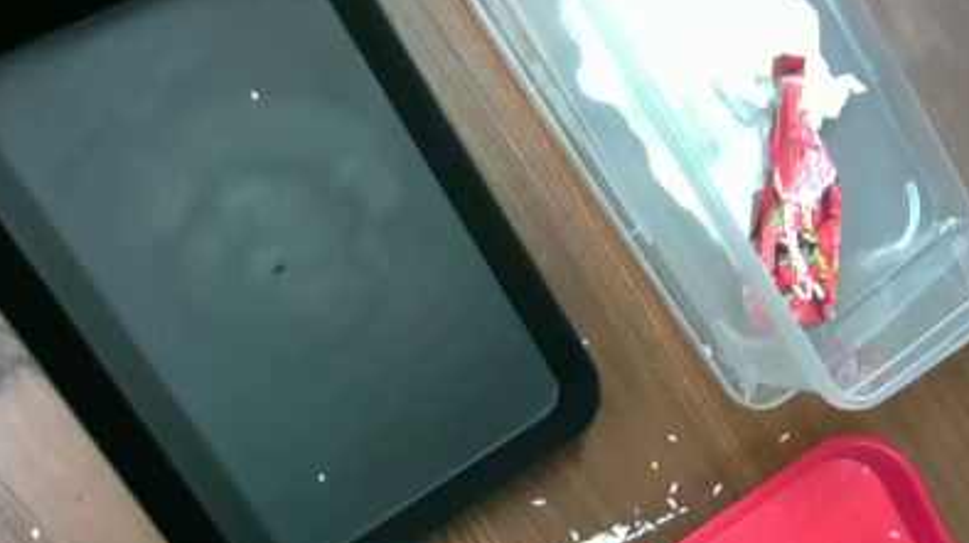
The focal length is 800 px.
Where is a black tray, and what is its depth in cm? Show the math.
Position in the image: (242, 249)
Endpoints: (33, 351), (427, 91)
Size in pixels = √((427 - 33)² + (351 - 91)²) = 472 px
Actual size ≈ 20.2 cm
Depth = focal length × actual size / size in pixels = 800 × 20.2 / 472 = 34.2 cm
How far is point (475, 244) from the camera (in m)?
0.38
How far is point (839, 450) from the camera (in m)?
0.44
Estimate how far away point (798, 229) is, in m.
0.41
